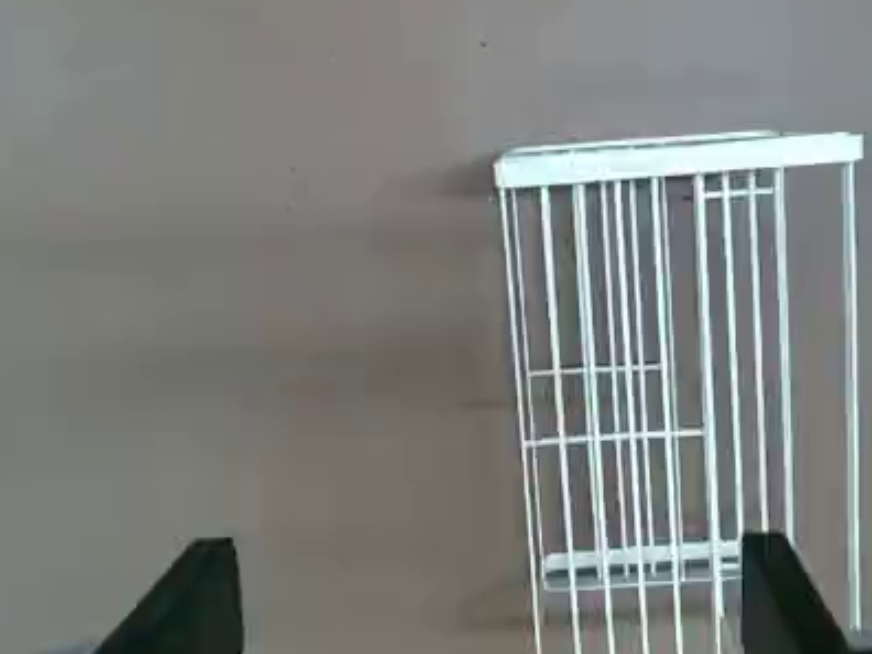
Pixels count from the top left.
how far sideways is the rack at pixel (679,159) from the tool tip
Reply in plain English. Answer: The left-right offset of the rack at pixel (679,159) with respect to the end effector is 7.3cm right.
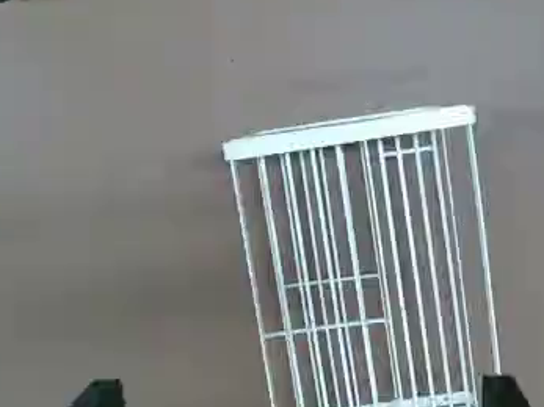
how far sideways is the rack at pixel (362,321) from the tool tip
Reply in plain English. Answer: The left-right offset of the rack at pixel (362,321) with respect to the end effector is 2.5cm right.
